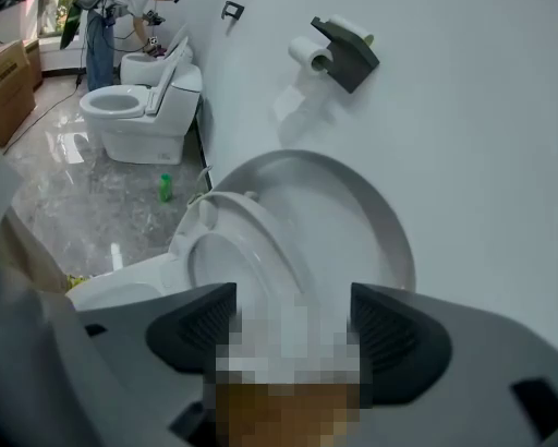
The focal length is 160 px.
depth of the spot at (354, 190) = 16.1cm
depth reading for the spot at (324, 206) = 19.6cm
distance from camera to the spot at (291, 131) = 43.5cm
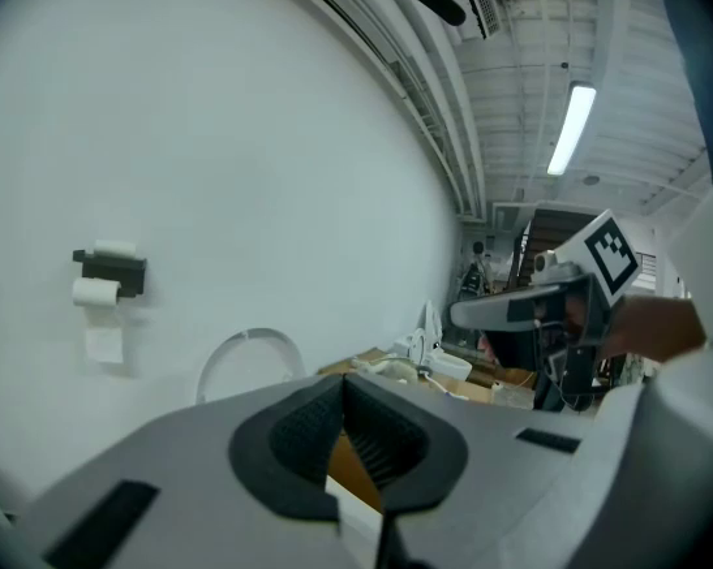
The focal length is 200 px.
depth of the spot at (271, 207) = 61.0cm
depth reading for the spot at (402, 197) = 139.4cm
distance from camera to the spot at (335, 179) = 83.1cm
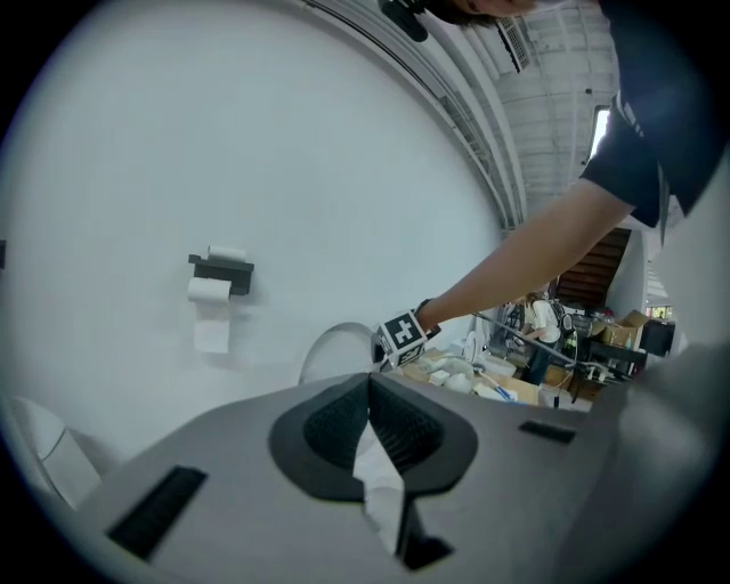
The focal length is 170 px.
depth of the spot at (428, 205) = 100.1cm
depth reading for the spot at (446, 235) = 119.4cm
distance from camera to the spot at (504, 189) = 165.6cm
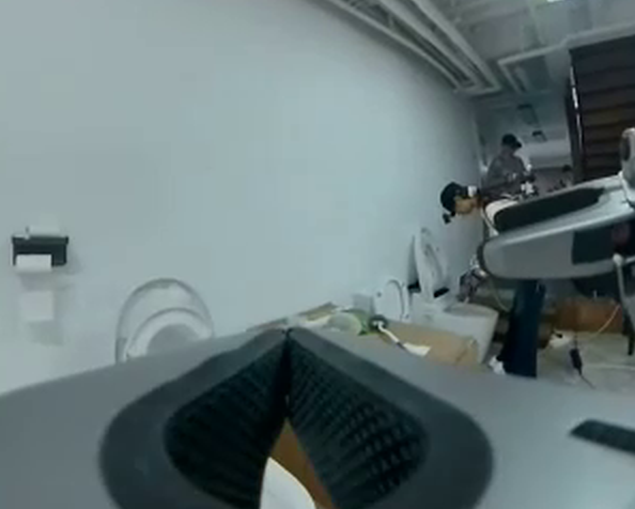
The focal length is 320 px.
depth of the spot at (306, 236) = 167.3cm
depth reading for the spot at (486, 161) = 416.2cm
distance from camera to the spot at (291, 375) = 11.4cm
